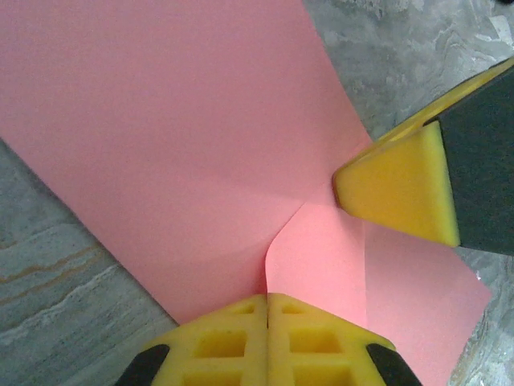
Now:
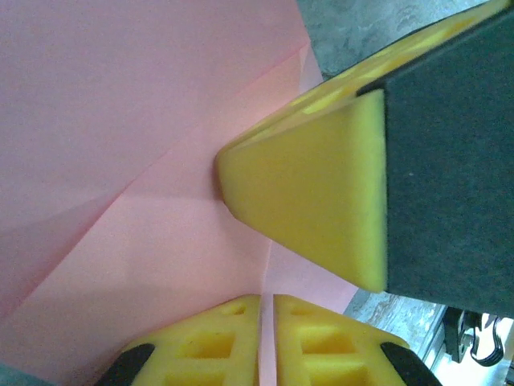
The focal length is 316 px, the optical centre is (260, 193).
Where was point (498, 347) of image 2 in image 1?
out of view
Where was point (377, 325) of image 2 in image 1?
[470, 362]
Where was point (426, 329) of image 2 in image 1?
out of view
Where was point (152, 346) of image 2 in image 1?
on the gripper
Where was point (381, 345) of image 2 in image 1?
on the gripper
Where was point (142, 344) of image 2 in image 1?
on the gripper
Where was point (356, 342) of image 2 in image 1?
on the gripper
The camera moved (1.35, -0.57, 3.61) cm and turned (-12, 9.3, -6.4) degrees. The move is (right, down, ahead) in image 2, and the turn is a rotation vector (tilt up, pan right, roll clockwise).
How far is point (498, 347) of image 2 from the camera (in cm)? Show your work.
In image 1: out of view, so can't triangulate
Estimated depth ≈ 24.6 cm
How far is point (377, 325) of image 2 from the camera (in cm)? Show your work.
In image 1: (470, 362)
Lens distortion: small
Without the rotation = (470, 362) rotated by (12, -9.3, 6.4) degrees = (376, 291)
Parallax in y = 291 − 325 = -34 px
Pixels from centre = 291 − 193 = 98 px
Depth = (focal length × move down − pixels from centre × move ahead) / parallax = (316 × (-0.57) − 98 × 3.61) / (-34) = (-180.12 − 353.78) / (-34) = -533.9 / (-34) = 15.7 cm
